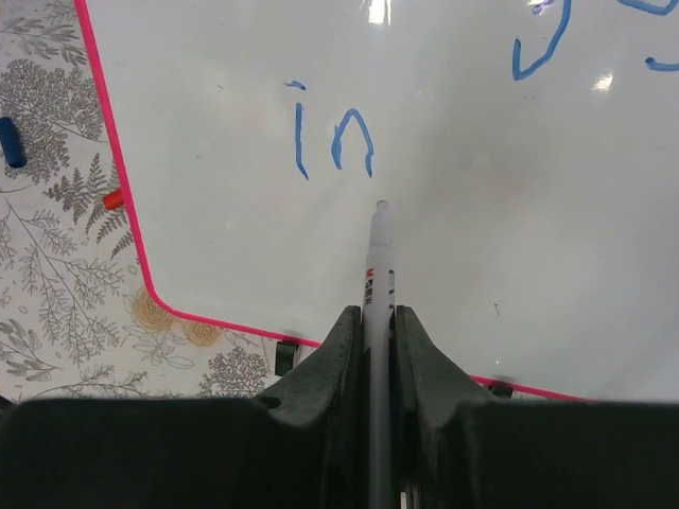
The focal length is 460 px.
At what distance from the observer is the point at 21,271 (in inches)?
15.22

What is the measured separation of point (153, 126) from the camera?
0.838 feet

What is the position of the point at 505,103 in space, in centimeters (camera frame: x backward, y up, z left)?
(-20.5, 6.9, -7.7)

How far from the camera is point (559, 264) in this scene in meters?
0.25

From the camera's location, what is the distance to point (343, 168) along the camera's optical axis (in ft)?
0.80

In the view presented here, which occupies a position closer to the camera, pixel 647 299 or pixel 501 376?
pixel 647 299

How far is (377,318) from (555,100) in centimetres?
14.5

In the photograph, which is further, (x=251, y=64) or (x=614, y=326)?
(x=614, y=326)

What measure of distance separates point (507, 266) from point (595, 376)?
0.11m

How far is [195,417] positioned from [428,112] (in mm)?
207

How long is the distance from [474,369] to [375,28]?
0.22 meters

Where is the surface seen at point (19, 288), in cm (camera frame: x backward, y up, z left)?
(-38.4, -2.8, 25.2)

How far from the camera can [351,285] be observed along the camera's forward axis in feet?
0.96

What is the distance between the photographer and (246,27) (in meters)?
0.21

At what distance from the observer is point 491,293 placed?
26.9cm

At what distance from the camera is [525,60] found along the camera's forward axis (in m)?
0.19

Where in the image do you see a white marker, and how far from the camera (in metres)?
(380, 248), 0.153 metres

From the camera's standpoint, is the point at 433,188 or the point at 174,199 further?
the point at 174,199
